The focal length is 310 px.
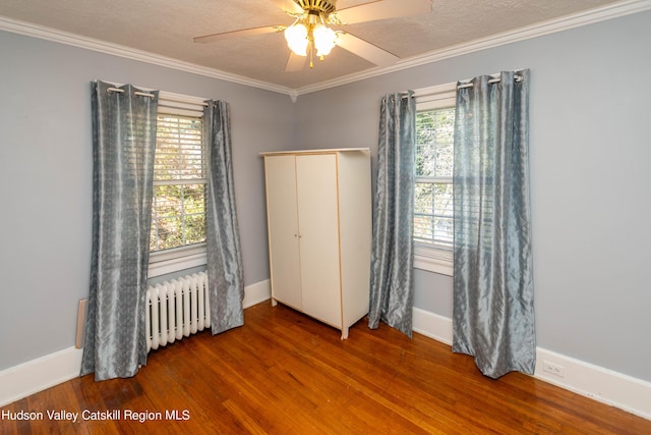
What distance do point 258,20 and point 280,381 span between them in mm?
2452

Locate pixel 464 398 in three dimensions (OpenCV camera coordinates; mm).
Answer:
(929, 1211, 2066)

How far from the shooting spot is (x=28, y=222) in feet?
6.86

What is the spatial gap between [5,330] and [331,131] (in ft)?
10.1

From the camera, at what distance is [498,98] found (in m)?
2.20

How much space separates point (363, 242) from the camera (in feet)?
9.79

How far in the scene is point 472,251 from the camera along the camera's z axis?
8.03 ft

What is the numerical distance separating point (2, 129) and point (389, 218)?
9.36 feet

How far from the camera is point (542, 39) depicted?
207 cm

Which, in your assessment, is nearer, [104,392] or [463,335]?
[104,392]

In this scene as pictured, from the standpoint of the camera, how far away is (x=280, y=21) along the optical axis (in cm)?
199

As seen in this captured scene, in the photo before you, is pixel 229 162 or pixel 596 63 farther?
pixel 229 162

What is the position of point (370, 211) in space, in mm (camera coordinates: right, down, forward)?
(448, -60, 3061)

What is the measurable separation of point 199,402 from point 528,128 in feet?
9.61

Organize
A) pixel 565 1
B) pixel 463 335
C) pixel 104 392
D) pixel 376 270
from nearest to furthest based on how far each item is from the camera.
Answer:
pixel 565 1 → pixel 104 392 → pixel 463 335 → pixel 376 270

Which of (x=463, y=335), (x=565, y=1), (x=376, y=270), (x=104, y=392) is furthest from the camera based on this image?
(x=376, y=270)

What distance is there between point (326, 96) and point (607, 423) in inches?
136

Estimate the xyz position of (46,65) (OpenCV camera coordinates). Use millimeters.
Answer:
(-1887, -1024, 2088)

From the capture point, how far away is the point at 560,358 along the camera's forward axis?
216cm

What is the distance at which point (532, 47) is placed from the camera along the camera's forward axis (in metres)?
2.12

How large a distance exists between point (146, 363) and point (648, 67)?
3926 mm

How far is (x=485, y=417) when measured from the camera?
1.91 m

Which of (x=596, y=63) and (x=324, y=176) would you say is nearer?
(x=596, y=63)
